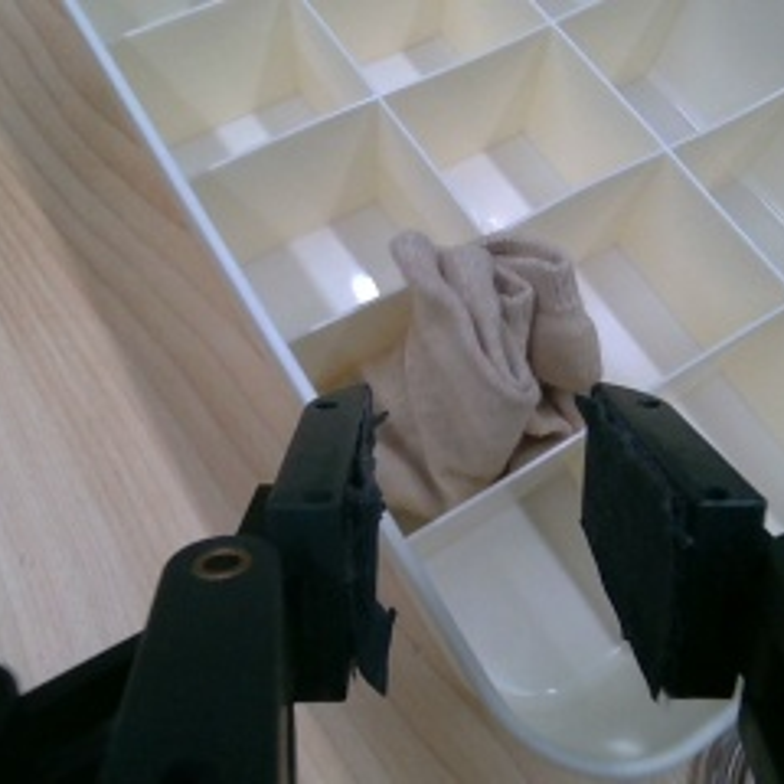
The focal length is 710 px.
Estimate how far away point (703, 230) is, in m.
0.207
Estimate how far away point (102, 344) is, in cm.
22.6
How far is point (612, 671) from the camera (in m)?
0.194
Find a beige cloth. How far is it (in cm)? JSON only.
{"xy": [481, 377], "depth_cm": 15.9}
